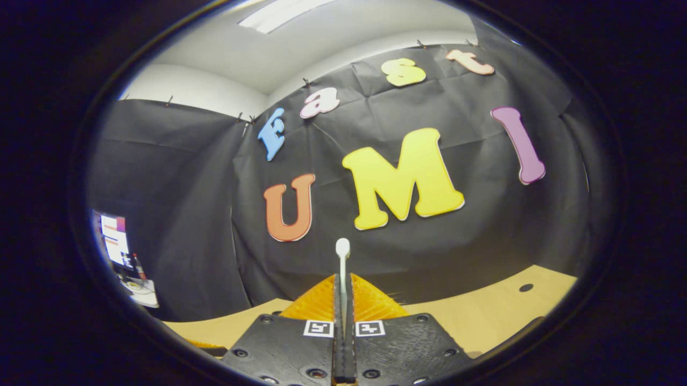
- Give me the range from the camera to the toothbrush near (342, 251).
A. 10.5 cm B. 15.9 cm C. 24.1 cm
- B
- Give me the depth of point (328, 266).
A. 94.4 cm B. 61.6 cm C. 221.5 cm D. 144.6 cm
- B
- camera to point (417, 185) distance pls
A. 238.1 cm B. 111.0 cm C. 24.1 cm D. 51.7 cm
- D
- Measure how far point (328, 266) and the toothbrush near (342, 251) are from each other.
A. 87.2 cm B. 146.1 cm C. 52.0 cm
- C
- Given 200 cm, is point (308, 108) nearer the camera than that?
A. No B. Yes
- B
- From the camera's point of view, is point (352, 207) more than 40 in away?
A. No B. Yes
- A
